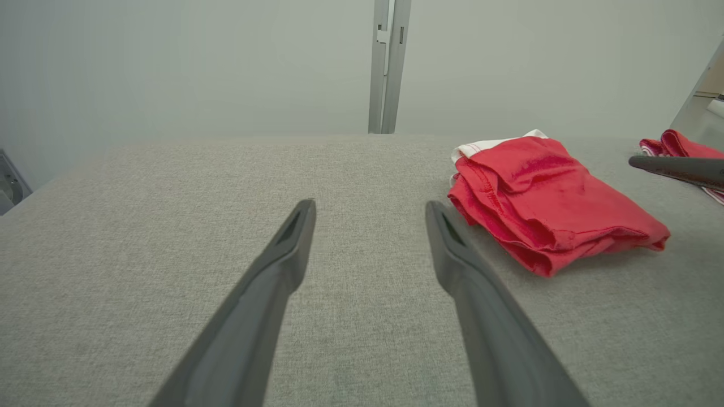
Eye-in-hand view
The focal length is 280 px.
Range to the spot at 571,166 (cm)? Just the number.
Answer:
27.0
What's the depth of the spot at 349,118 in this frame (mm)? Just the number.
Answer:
743
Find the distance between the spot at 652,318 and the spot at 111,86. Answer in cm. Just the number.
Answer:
99.1
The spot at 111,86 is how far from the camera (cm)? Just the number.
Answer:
63.2
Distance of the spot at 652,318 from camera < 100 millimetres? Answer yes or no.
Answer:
No.
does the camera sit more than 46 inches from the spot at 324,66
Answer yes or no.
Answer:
No.
